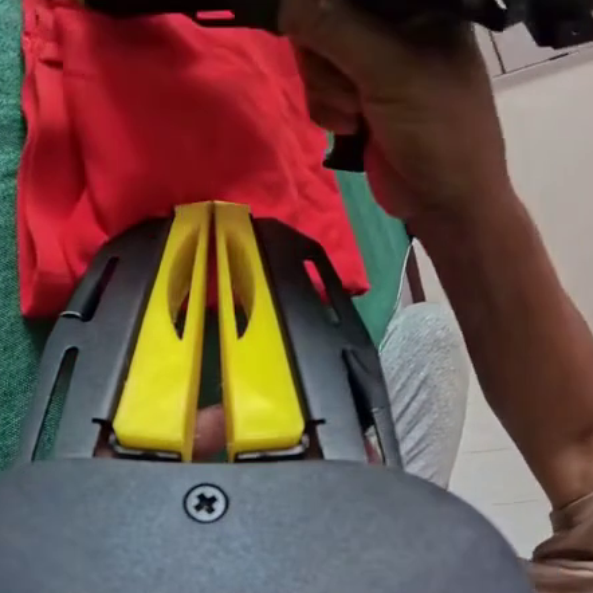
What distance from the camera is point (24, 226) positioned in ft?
0.51

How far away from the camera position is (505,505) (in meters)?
2.83

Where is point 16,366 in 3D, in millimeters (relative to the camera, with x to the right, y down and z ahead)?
(-130, 40, 150)

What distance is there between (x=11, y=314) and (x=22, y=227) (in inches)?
1.75

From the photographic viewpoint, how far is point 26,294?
0.15 metres

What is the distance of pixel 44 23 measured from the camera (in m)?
0.15

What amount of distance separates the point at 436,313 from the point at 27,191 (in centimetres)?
76.1

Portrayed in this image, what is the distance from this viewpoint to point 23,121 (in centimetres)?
15.4

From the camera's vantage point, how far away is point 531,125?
9.020ft

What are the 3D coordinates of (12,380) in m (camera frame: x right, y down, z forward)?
(-0.131, 0.047, 0.148)

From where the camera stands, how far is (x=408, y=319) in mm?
762

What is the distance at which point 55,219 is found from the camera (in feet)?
0.54
